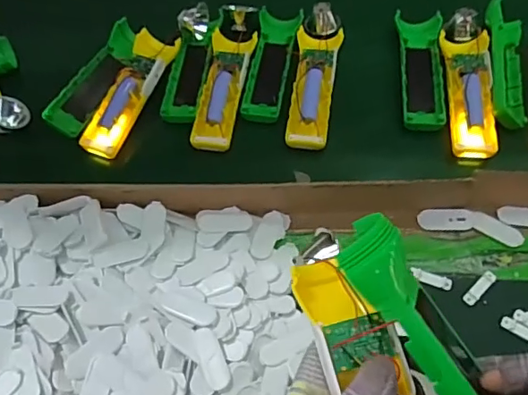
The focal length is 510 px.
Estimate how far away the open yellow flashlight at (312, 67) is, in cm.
57.3
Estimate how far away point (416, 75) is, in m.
0.553
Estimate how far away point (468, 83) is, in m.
0.540
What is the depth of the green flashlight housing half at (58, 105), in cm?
58.0
